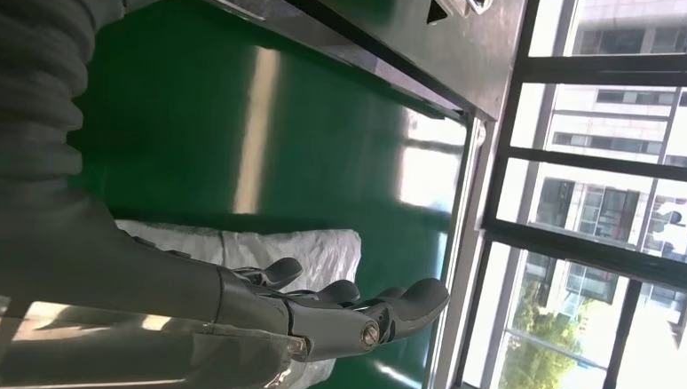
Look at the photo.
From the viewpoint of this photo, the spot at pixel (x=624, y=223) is 2393 mm away.
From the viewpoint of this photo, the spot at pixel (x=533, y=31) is 2719 mm away.
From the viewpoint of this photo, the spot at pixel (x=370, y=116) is 541 mm away.
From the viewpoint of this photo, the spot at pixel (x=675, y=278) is 2233 mm away.
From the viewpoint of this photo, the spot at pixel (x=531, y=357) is 2655 mm away.
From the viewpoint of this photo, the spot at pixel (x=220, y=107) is 351 mm away.
